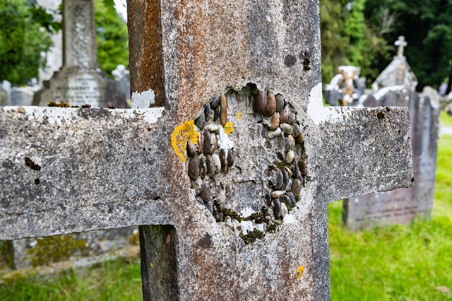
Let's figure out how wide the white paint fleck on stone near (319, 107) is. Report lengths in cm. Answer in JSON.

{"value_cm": 4.8}

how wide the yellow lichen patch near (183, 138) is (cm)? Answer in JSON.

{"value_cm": 4.1}

